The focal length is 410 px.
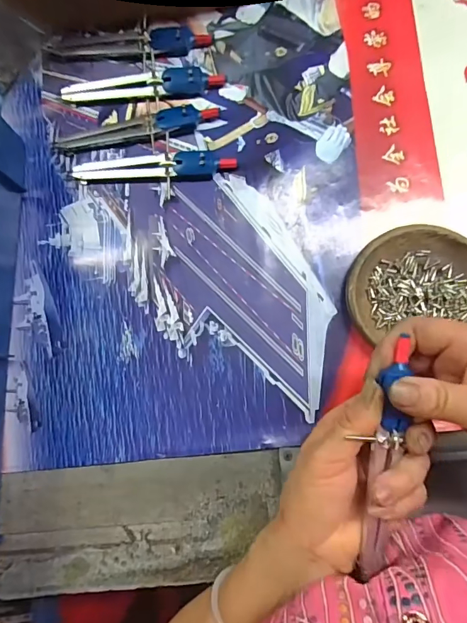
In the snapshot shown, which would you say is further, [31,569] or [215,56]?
[215,56]

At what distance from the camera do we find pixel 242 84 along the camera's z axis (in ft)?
1.226

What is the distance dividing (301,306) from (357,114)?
17.9cm

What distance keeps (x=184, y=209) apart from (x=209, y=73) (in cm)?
12.7

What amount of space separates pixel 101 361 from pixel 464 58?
0.417m

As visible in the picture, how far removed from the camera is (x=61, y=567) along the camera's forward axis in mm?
342

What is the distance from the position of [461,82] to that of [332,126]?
119 millimetres

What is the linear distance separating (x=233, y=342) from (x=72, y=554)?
0.727 ft

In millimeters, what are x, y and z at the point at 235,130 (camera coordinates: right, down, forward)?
(1, -163, 371)

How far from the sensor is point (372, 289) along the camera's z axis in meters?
0.341

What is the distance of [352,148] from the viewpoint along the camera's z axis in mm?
364

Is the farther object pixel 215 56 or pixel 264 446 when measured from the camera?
pixel 215 56

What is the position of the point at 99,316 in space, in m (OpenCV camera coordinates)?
(-0.118, 0.004, 0.363)

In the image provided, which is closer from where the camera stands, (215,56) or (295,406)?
(295,406)

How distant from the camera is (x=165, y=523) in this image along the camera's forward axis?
1.118 ft

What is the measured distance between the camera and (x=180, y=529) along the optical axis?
0.340 metres

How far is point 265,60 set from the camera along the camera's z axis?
0.372 metres

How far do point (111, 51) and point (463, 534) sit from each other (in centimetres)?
48.0

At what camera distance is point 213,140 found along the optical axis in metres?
0.373

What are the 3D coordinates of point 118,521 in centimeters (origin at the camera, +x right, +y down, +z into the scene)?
(-9.5, 17.4, 34.1)

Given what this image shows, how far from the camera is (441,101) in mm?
364
